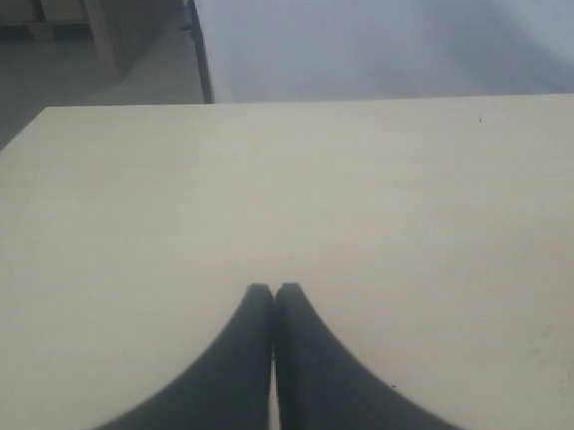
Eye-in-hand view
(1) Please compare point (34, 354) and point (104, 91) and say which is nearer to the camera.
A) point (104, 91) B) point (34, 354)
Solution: B
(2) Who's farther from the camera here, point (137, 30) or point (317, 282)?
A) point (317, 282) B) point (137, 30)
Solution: B
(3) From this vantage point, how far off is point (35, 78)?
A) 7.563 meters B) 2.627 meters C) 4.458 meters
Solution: B
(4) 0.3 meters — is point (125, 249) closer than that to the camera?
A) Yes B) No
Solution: B
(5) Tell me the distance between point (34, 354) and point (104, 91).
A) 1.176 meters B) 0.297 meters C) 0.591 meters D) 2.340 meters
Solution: D
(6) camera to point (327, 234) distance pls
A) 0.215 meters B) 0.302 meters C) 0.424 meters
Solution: C
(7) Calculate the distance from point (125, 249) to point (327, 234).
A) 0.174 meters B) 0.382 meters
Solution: A
